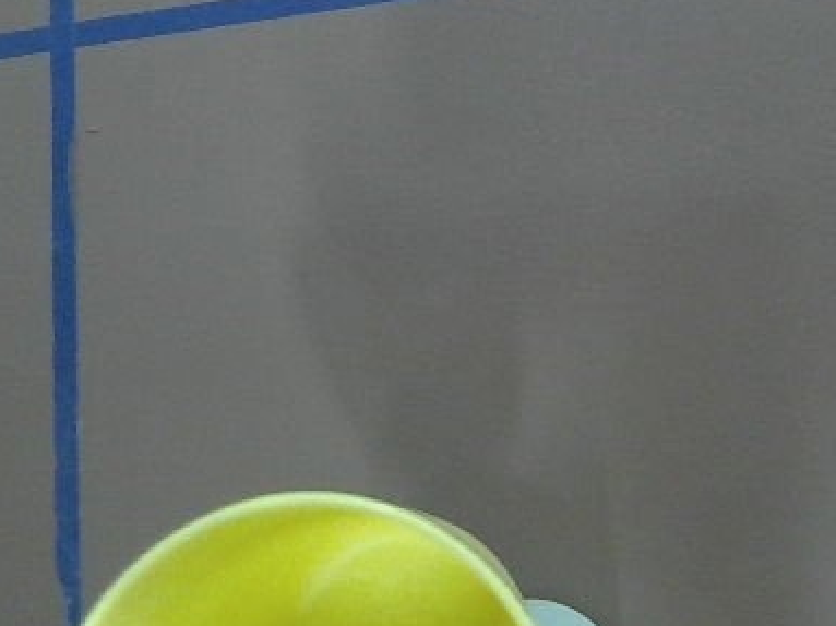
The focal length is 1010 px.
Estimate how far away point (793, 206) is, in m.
0.334
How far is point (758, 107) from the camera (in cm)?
34.0
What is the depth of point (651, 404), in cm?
33.4
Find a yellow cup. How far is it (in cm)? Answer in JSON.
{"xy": [291, 603], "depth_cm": 21.4}
